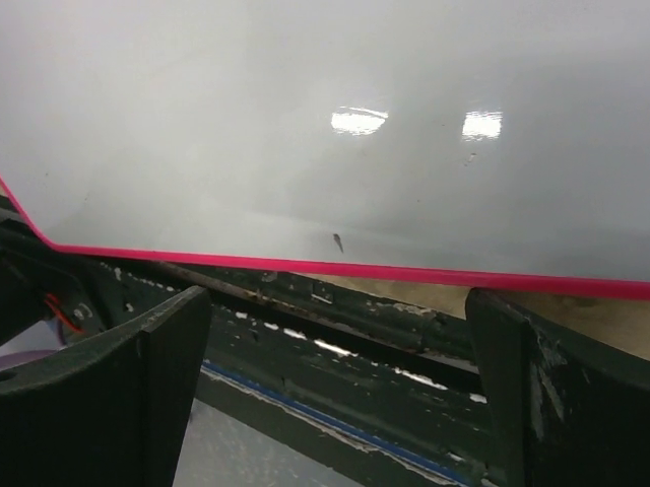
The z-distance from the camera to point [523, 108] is 11 centimeters.
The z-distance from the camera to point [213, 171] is 18 centimeters.
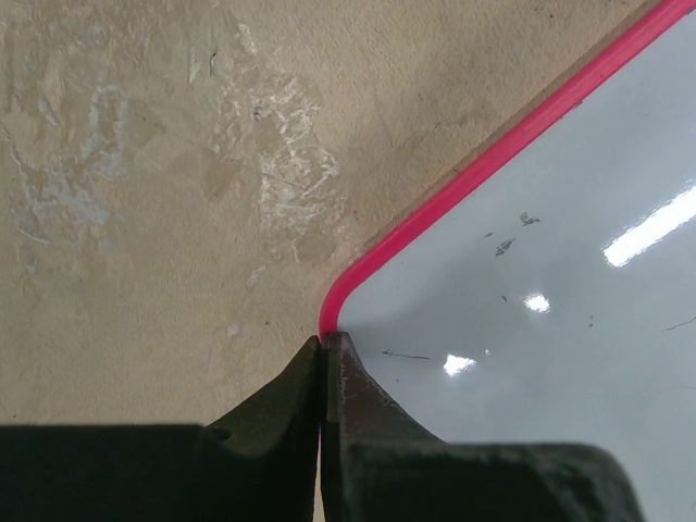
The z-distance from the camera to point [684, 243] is 12 centimeters.
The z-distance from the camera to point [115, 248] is 16 centimeters.
